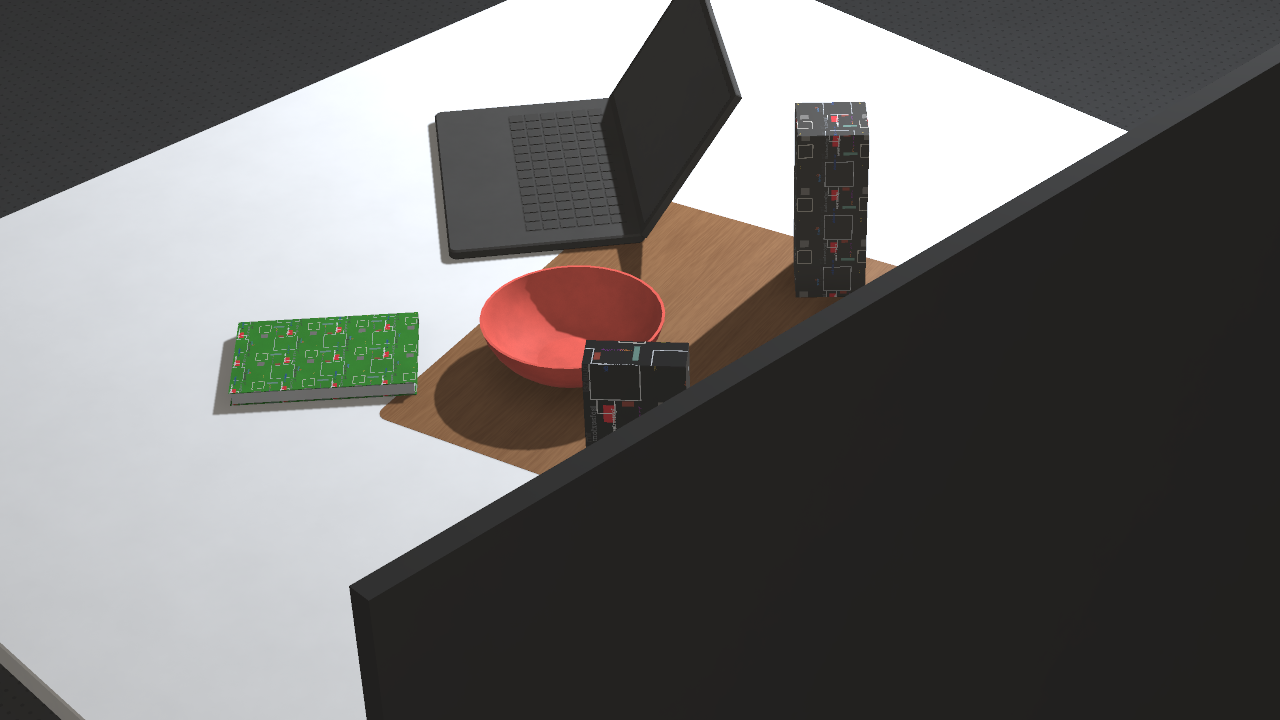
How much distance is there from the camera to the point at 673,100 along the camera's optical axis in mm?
2640

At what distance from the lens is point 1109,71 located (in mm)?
4388

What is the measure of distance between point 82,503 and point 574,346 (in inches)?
20.49

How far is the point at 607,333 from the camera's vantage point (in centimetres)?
242.7

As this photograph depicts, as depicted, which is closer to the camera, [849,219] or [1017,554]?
[1017,554]

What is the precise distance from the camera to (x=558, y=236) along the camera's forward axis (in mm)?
2575

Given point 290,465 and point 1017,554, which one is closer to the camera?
point 1017,554

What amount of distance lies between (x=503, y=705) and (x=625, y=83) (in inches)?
52.68

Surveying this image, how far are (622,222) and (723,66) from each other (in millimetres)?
205

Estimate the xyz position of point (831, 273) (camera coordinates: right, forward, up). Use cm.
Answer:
(20.1, 246.4, 9.1)

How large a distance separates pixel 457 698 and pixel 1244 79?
88.0 centimetres

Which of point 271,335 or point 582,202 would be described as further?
point 582,202

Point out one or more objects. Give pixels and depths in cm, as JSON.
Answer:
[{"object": "book", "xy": [325, 359], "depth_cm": 238.7}, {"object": "laptop", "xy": [589, 149], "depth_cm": 272.8}]

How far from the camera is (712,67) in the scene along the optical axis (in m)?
2.576

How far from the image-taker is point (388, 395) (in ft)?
7.733

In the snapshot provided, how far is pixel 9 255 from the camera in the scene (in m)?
2.600

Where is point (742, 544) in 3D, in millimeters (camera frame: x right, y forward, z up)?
(75, 1712, -135)

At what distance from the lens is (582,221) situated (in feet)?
8.522
